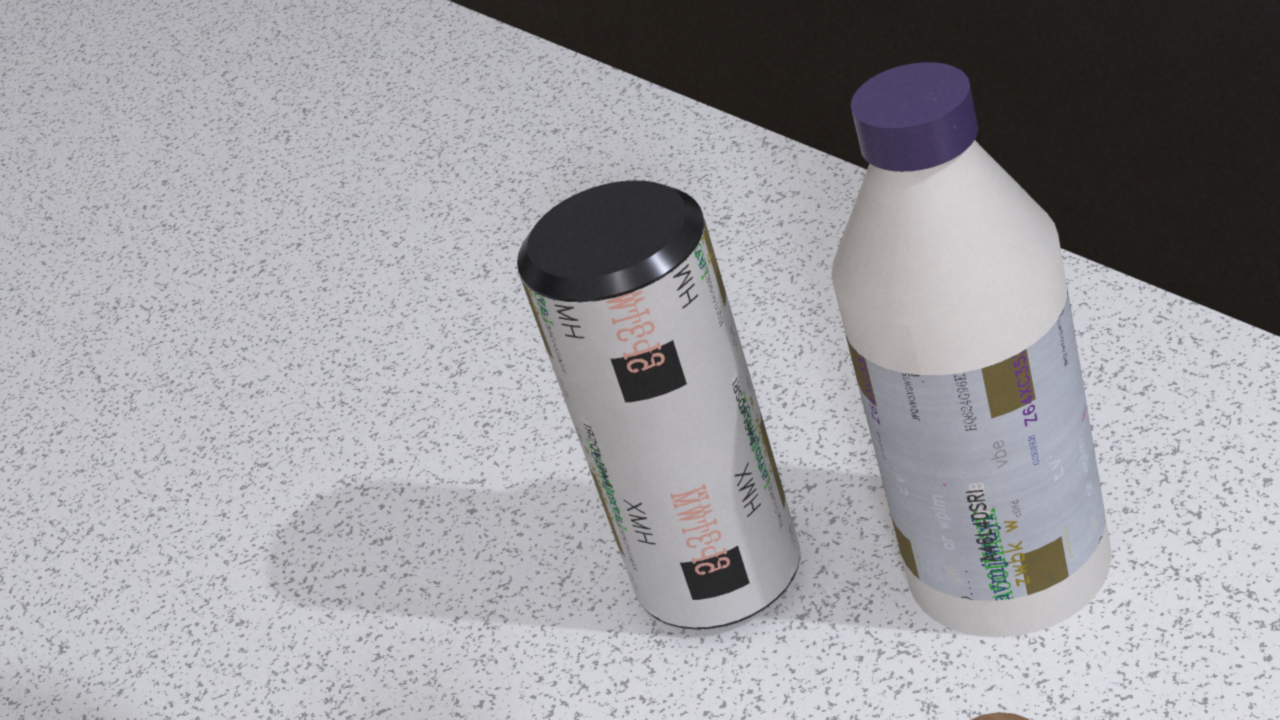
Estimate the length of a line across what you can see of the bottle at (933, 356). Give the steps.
Actual size ≈ 5.8 cm
Opposite edges: (856, 376), (1072, 323)
Size in pixels = sqrt((1072 - 856)^2 + (376 - 323)^2) = 222 px
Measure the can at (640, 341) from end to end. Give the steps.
Actual size ≈ 13.9 cm
Opposite edges: (594, 187), (725, 625)
Size in pixels = sqrt((725 - 594)^2 + (625 - 187)^2) = 457 px
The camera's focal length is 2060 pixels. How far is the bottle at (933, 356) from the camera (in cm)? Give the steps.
Distance = focal length * actual size / size in pixels = 2060 * 5.8 / 222 = 53.8 cm
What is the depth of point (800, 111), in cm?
101.7
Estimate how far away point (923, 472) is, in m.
0.56
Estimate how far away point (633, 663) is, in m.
0.62
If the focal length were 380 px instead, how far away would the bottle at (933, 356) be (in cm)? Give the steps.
Distance = focal length * actual size / size in pixels = 380 * 5.8 / 222 = 9.9 cm
